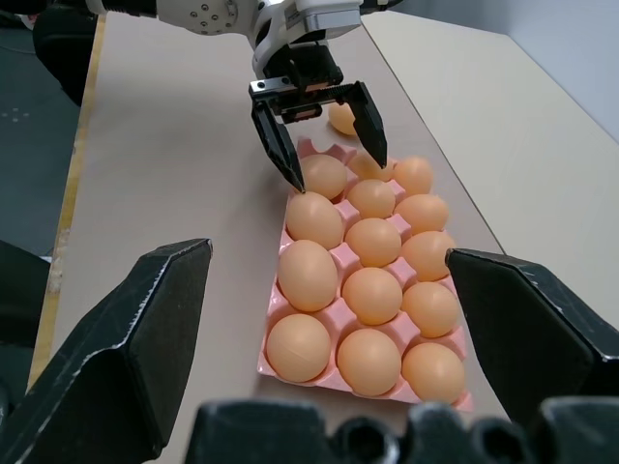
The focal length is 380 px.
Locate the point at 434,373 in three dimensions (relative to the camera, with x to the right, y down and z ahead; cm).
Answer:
(7.7, 8.6, 22.7)

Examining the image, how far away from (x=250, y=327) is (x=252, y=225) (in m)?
0.09

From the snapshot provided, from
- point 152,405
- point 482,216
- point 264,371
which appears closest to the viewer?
point 152,405

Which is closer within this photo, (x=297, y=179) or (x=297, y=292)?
(x=297, y=292)

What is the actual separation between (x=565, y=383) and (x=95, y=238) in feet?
0.94

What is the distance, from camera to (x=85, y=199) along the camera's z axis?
0.950ft

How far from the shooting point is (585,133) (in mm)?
597

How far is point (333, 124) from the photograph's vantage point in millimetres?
414

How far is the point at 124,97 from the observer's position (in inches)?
14.85

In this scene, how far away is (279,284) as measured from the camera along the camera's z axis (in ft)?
0.82

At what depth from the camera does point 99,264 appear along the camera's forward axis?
26.0 centimetres

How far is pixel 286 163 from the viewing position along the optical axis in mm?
280

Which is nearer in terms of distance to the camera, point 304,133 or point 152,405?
point 152,405

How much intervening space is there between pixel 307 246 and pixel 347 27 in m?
0.14

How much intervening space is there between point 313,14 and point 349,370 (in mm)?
212

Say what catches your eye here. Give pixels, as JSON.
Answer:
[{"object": "loose egg", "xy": [340, 117]}]

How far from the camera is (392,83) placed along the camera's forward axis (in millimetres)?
534

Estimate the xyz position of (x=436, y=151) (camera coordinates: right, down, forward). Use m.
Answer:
(0.155, -0.093, 0.452)
